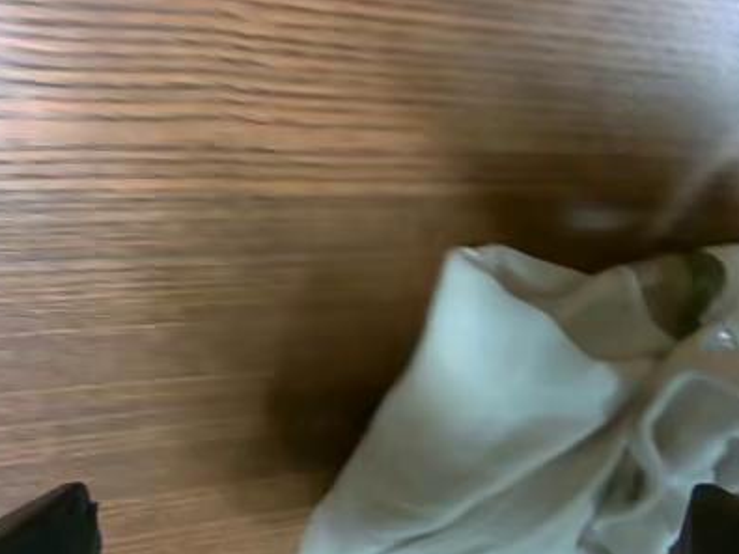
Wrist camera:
**am i left of the white cloth at (611,388)
[A] Yes [B] No**
[A] Yes

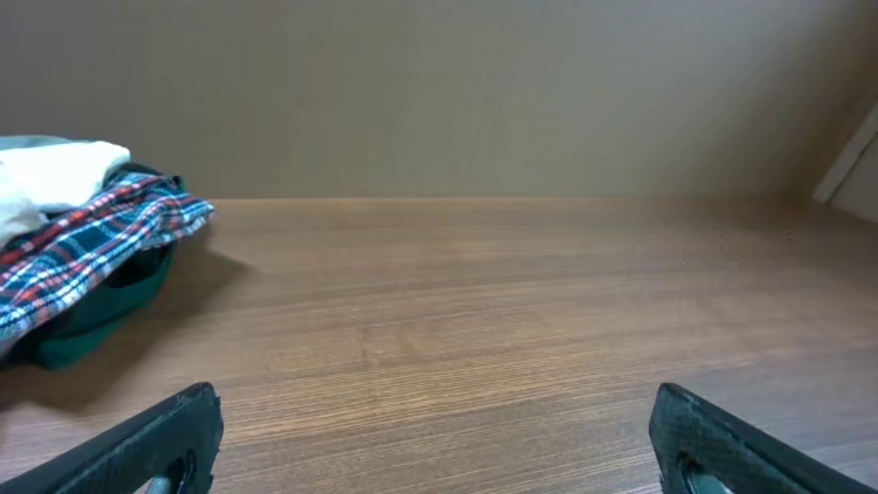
**am i left of the white cloth at (56,173)
[A] Yes [B] No**
[B] No

